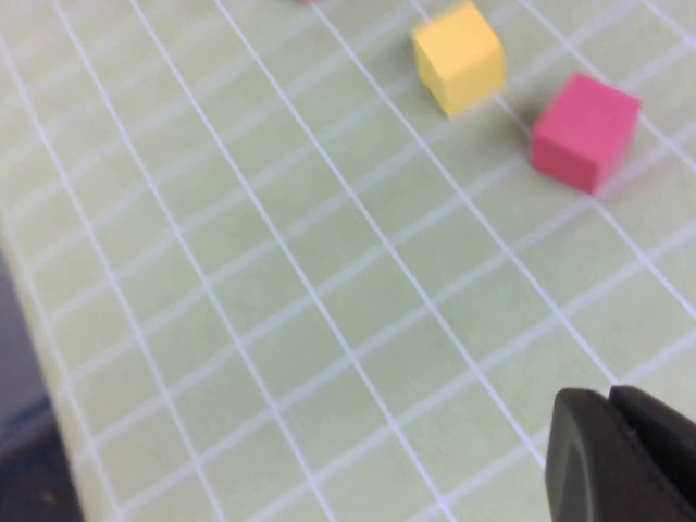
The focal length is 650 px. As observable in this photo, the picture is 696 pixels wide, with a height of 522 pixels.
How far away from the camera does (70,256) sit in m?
0.39

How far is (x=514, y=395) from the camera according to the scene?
0.30 m

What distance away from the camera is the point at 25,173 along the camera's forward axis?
0.42 m

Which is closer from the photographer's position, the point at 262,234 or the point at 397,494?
the point at 397,494

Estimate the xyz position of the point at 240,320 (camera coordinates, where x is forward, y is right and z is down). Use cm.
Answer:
(34.9, -5.5, 2.7)

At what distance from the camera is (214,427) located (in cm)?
33.2

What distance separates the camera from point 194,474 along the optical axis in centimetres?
32.6

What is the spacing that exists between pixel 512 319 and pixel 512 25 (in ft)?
0.57

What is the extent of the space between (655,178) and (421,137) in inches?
4.70

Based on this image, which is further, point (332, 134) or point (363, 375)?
point (332, 134)

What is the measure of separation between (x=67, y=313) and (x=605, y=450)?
0.35 meters

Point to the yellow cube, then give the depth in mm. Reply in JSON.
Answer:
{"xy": [459, 57], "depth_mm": 334}

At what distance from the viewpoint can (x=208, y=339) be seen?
350 mm

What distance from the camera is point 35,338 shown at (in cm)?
38.7

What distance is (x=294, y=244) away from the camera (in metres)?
0.36

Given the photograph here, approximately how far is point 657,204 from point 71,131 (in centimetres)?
34.7

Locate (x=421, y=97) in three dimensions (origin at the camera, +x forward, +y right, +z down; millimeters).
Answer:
(372, 44, -97)

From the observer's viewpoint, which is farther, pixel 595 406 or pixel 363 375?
pixel 363 375
